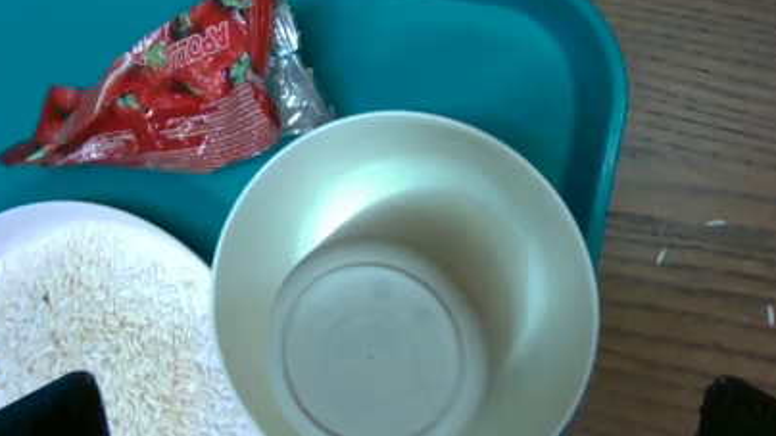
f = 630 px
If every pixel's x were replaced by width minus x, which side would the red foil wrapper land on, right or left?
1. right
2. left
1.
Turned upside down by a half turn, would the image show the red foil wrapper in its right half?
1. yes
2. no
1.
